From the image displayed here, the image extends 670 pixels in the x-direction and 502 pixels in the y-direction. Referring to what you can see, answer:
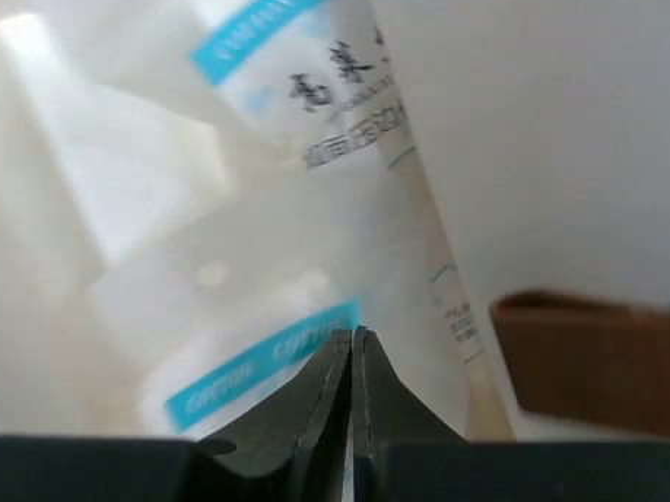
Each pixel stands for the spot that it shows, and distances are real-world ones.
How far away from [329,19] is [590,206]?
0.08 meters

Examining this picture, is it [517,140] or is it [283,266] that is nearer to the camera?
[517,140]

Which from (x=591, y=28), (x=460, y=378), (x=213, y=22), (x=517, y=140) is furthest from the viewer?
(x=460, y=378)

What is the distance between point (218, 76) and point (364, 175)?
4.1 cm

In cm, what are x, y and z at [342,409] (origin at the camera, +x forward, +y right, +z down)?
(9.2, 0.1, 2.6)

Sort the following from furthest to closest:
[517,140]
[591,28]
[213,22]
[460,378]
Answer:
1. [460,378]
2. [213,22]
3. [517,140]
4. [591,28]

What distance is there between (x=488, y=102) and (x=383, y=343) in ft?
0.26

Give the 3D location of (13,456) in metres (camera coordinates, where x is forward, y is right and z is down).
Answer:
(0.034, -0.019, 0.012)

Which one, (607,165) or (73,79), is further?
(73,79)

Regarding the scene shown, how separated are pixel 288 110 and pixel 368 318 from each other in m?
0.06

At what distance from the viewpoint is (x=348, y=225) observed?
144mm

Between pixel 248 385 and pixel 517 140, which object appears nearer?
pixel 517 140

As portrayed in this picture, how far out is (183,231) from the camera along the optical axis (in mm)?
150

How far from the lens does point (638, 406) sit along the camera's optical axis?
7.7cm

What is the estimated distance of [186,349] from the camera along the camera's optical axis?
6.03 inches

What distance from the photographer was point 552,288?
0.09 metres

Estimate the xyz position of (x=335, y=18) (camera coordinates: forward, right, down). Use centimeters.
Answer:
(13.2, 0.0, -5.3)

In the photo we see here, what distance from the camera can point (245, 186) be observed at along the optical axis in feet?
0.48

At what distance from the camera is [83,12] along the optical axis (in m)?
0.14

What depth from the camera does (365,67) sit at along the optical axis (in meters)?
0.13

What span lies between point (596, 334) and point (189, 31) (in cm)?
11.1

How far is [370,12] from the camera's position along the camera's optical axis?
13.1 centimetres

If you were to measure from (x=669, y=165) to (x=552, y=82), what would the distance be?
2.0 centimetres
